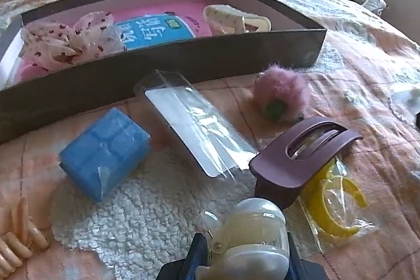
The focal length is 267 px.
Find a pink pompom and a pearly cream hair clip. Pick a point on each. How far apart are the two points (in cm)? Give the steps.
Pink pompom: at (280, 92), depth ≈ 16.3 cm
Pearly cream hair clip: at (247, 248), depth ≈ 9.0 cm
Offset in the image plane ≈ 8.2 cm
Depth offset = 16.3 - 9.0 = 7.3 cm
Total distance = √(offset in the image plane² + depth offset²) = √(8.2² + 7.3²) = 11.0 cm
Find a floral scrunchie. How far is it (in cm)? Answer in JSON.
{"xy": [67, 41], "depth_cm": 16.6}
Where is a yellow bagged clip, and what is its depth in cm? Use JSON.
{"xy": [336, 205], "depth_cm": 14.1}
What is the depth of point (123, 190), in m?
0.131
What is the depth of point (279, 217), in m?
0.101
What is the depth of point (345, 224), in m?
0.138
